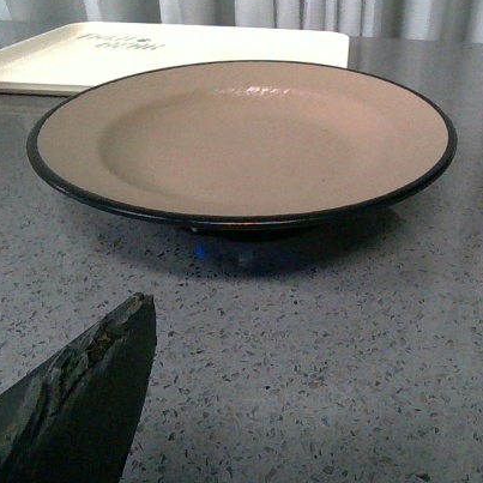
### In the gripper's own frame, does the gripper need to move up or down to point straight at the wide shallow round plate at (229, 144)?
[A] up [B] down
B

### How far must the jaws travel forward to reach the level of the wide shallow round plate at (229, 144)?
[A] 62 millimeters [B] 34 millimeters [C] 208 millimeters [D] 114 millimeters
C

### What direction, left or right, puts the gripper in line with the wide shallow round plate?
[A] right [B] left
B

